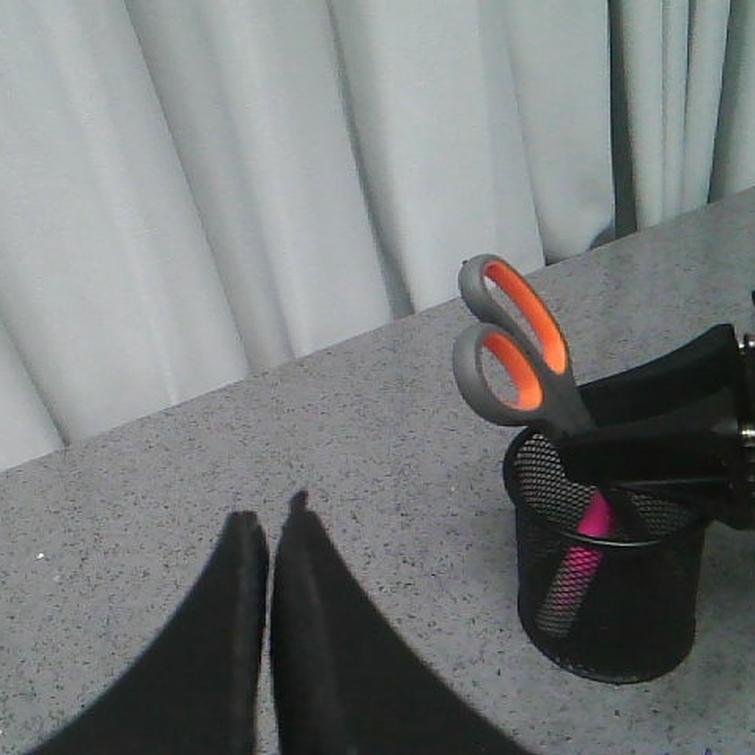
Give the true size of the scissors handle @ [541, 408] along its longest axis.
Around 5.9cm long.

